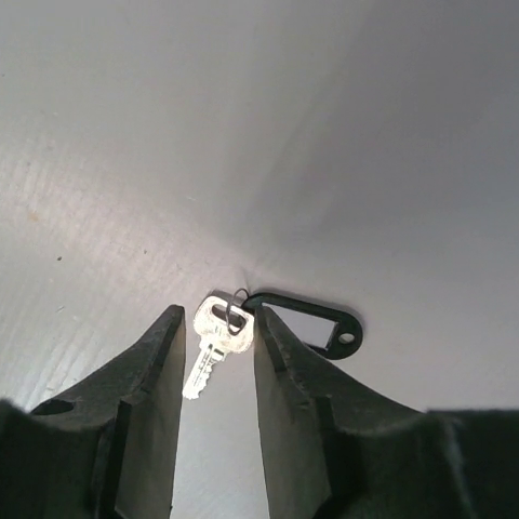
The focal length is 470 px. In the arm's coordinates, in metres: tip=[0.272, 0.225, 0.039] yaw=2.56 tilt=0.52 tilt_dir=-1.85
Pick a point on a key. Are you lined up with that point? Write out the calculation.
Key: at (221, 343)
Spot straight below the gripper: (232, 272)
Error right in the picture ~ -0.004 m
Error up in the picture ~ -0.032 m
Picture right, in the arm's axes = (cos(yaw), sin(yaw)) = (cos(2.56), sin(2.56)) = (-0.836, 0.549)
Picture up, in the arm's axes = (-sin(yaw), cos(yaw)) = (-0.549, -0.836)
Move = error right * picture right + error up * picture up = -0.004 * (-0.836, 0.549) + (-0.032) * (-0.549, -0.836) = (0.021, 0.025) m
Target = tip + move = (0.272, 0.225) + (0.021, 0.025) = (0.293, 0.250) m
Length of the move = sqrt(0.021**2 + 0.025**2) = 0.033 m
Lined up (within 0.02 m)? 0.033 >= 0.02, so no
